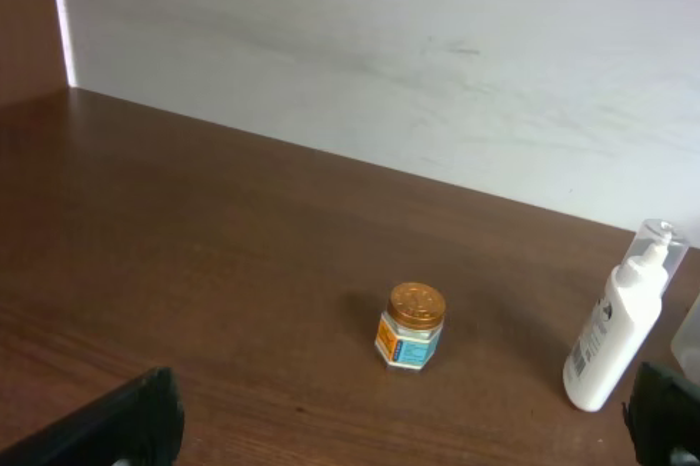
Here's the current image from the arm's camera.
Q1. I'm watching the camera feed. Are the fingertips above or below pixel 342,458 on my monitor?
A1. above

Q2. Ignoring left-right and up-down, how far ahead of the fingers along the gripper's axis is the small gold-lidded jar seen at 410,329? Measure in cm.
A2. 17.9 centimeters

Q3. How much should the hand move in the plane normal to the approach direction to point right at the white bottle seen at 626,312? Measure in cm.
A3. 13.5 centimeters right and 10.4 centimeters down

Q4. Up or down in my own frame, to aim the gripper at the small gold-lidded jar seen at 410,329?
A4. down

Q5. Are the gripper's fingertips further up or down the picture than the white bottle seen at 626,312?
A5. down

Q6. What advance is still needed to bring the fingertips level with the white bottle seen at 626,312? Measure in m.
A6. 0.166 meters

